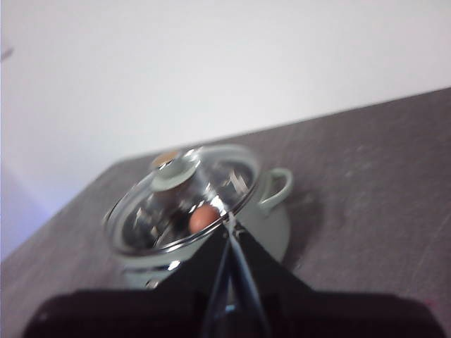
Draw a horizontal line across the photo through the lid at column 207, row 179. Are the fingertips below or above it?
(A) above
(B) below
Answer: B
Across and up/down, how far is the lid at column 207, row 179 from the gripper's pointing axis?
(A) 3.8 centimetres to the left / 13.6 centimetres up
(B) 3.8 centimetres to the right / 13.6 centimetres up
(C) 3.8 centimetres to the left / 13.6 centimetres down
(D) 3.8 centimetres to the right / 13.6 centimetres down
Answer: C
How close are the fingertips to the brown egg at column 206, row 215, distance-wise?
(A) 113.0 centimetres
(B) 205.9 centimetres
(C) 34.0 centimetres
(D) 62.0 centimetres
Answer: C
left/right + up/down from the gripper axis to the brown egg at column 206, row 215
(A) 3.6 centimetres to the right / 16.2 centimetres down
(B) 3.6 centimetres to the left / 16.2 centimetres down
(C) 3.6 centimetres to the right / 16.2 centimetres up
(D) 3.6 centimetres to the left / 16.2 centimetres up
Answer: B
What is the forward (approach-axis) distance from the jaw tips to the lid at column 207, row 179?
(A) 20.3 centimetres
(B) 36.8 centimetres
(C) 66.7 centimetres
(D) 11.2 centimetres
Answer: B
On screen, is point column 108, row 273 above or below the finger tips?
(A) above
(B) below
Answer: B
